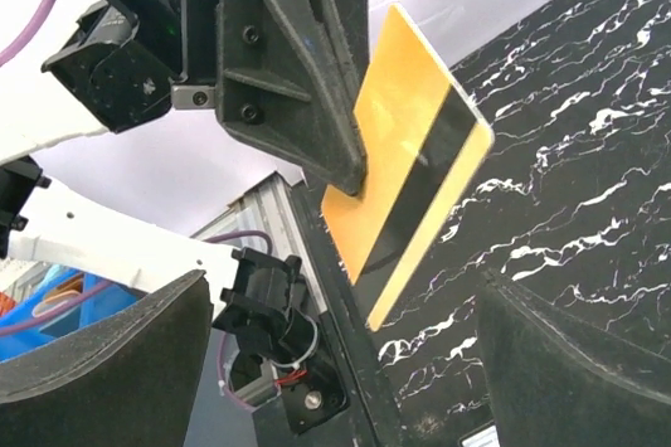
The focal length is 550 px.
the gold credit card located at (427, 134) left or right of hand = right
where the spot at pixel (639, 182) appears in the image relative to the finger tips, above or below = above
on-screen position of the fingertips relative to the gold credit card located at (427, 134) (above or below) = below
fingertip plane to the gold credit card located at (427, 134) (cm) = 2
